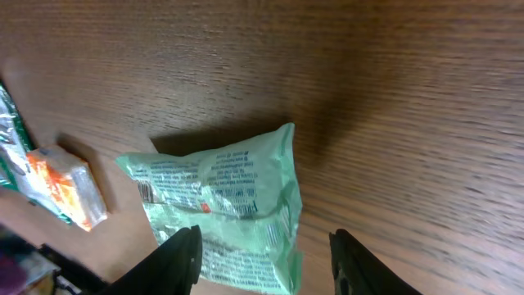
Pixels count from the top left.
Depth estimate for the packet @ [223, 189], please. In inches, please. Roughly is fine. ~4 inches
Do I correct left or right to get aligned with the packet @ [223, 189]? left
